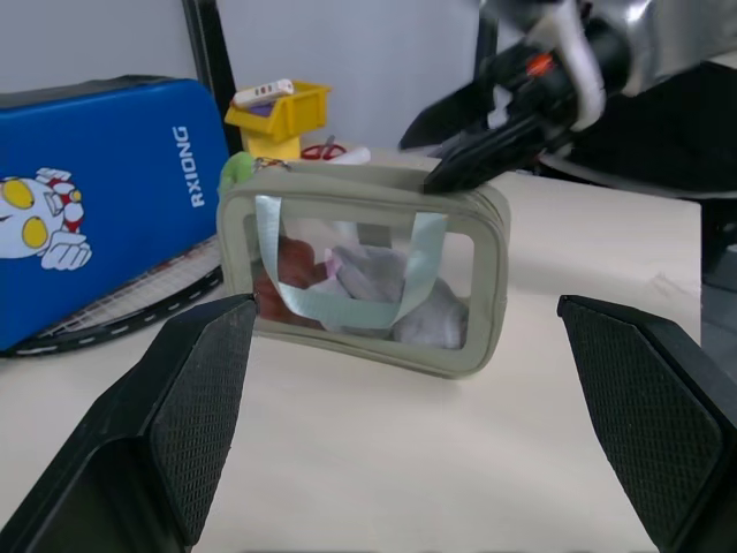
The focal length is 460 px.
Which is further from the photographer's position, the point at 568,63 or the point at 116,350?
the point at 116,350

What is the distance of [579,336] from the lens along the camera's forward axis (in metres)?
0.092

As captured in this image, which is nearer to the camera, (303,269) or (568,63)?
(568,63)

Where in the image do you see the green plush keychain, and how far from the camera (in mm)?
(237, 169), 427 mm

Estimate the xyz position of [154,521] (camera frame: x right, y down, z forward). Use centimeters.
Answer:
(-3.0, 3.4, 6.2)

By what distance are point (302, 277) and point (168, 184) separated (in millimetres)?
216

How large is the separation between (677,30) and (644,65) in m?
0.022

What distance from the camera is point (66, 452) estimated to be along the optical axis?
0.055m

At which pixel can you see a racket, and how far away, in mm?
[127, 305], 474 mm

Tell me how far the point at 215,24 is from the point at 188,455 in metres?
1.033

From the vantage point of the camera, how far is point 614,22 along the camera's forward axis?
0.879ft

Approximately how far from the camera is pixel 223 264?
42.4cm

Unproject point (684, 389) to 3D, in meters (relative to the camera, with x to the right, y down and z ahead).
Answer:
(0.044, 0.016, 0.063)

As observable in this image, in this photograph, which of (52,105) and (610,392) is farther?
(52,105)

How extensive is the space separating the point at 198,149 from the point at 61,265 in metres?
0.197

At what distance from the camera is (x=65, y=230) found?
1.372ft

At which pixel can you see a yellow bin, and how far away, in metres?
(276,108), 0.786 metres

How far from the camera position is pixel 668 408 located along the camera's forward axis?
66 mm

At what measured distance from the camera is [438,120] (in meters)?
0.349

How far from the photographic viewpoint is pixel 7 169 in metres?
0.369
